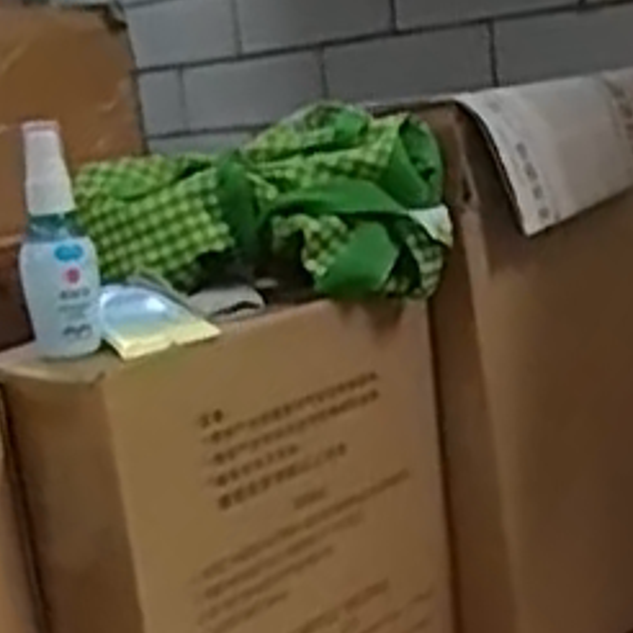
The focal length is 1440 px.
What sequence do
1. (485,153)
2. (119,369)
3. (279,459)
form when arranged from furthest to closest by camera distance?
(485,153)
(279,459)
(119,369)

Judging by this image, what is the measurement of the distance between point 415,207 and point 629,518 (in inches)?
11.76

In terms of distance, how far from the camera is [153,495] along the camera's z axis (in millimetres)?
728

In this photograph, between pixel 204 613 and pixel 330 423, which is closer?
pixel 204 613

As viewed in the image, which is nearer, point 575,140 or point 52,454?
point 52,454

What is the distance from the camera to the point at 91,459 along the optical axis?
71.9 centimetres

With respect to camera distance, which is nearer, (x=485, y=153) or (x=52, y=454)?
(x=52, y=454)

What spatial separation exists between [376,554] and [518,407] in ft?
0.471

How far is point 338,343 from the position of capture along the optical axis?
33.12 inches

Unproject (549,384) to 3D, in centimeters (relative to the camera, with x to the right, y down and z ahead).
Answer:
(15.2, 4.5, 93.4)

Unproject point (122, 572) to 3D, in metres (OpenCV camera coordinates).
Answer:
(-0.099, 0.130, 0.726)

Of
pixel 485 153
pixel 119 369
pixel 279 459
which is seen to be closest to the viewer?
pixel 119 369

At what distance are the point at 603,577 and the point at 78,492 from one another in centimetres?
41.5

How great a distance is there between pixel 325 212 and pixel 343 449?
0.141m

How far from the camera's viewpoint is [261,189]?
2.778ft

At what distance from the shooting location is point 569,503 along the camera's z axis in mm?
956

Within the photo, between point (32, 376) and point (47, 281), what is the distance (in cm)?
5.1

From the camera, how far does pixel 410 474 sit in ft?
2.944

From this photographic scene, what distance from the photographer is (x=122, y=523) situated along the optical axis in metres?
0.723

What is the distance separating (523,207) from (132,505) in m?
0.315

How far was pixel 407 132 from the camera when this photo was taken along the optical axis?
867 mm

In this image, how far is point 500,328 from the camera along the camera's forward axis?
0.912 meters

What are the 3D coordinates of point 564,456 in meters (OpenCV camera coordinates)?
(0.165, 0.093, 0.950)
